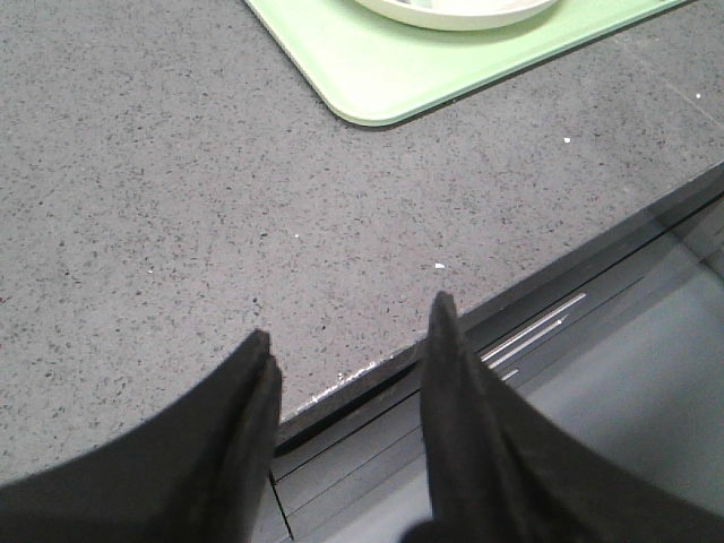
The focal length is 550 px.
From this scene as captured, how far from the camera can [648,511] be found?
2.47 inches

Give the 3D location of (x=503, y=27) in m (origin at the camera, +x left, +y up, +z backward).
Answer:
(-0.108, 0.168, -0.428)

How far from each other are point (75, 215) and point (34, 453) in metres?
0.13

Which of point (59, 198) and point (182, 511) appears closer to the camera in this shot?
point (182, 511)

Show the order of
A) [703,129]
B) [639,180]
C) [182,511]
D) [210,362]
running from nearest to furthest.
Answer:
[182,511] < [210,362] < [639,180] < [703,129]

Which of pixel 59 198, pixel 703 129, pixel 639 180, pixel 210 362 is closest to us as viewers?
pixel 210 362

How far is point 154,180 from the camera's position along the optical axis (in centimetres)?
33.3

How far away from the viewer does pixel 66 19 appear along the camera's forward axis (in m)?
0.40

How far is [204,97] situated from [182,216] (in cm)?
9.7

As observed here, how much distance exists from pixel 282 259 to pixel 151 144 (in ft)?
0.39

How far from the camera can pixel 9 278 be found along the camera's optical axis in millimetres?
292

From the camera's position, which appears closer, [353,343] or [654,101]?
[353,343]

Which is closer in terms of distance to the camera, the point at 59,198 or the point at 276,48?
the point at 59,198

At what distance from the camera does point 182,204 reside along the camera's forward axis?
0.33 metres

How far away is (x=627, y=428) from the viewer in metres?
1.07

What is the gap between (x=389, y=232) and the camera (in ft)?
1.06

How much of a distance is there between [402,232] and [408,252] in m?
0.01

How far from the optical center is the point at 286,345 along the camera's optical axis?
0.28 meters

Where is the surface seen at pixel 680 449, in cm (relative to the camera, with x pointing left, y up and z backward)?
(-60.0, -38.4, -105.7)

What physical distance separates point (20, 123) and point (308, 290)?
214 mm

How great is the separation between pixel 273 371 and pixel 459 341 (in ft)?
0.12

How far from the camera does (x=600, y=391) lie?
1.10 m

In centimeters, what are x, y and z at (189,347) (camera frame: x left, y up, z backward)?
(8.7, -5.1, -27.9)
